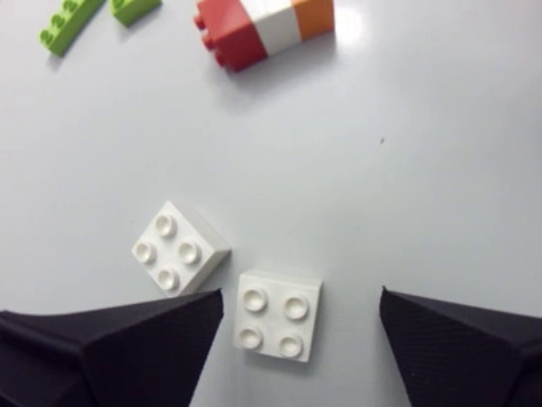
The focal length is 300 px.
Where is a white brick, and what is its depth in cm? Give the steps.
Position in the image: (280, 317)
Edge pixels: (237, 309), (314, 321)
Size in pixels = √((314 - 237)² + (321 - 309)²) = 78 px
Actual size ≈ 3.0 cm
Depth = focal length × actual size / size in pixels = 300 × 3.0 / 78 = 11.5 cm
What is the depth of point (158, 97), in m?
0.146
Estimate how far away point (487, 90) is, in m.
0.122
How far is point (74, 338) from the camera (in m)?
0.040
